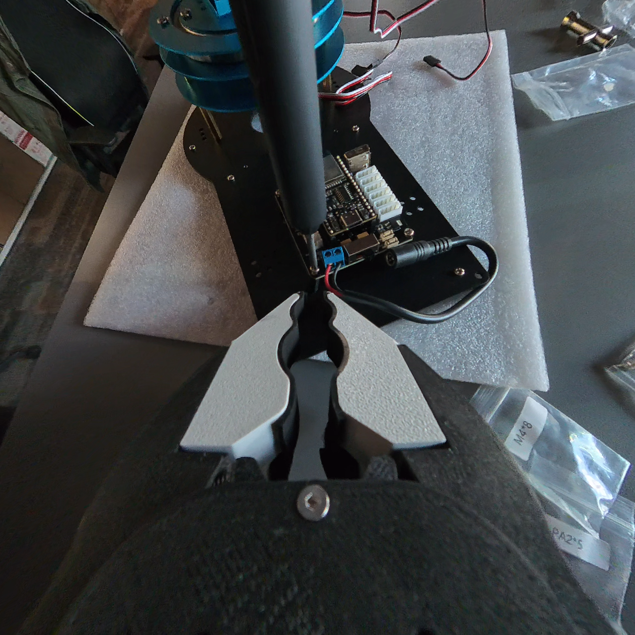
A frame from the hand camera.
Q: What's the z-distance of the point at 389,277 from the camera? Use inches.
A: 6.1 in
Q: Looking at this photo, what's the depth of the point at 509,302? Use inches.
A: 5.8 in
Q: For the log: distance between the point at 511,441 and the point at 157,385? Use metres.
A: 0.194 m
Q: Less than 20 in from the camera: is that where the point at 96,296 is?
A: yep
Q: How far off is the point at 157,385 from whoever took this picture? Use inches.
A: 6.4 in
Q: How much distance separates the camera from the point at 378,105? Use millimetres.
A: 222 mm
